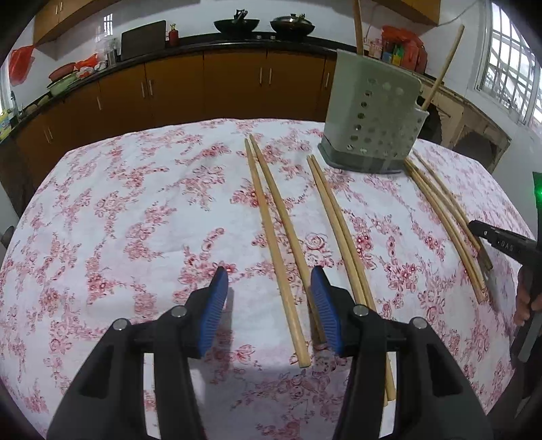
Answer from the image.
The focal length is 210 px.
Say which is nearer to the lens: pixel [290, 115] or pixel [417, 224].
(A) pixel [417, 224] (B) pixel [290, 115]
A
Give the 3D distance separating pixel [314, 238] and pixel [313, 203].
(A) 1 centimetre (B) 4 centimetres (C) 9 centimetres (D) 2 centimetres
B
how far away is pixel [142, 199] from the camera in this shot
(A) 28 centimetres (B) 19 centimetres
B
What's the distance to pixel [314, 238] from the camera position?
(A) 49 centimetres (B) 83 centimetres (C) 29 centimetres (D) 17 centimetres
D
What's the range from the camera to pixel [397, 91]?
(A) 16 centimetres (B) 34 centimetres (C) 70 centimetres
A
